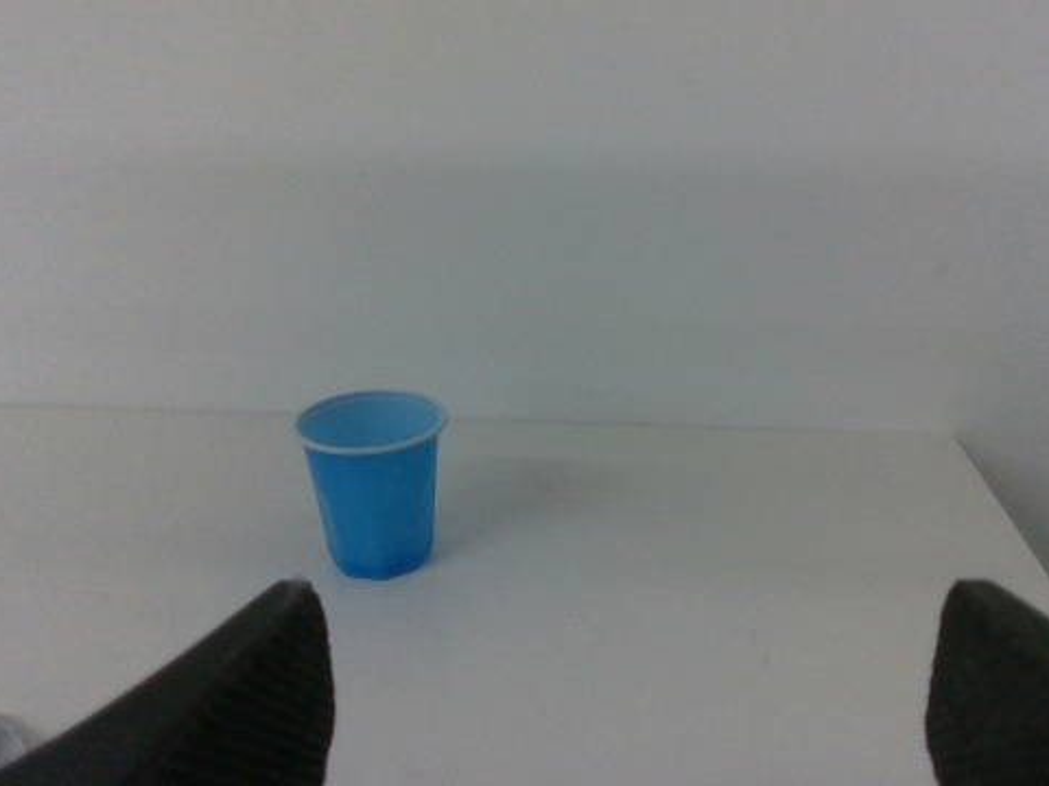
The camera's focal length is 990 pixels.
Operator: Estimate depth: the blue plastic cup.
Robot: 17.6 in or so.
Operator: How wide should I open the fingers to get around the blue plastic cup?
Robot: Looks like 2.2 in.
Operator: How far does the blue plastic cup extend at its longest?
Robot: close to 3.7 in
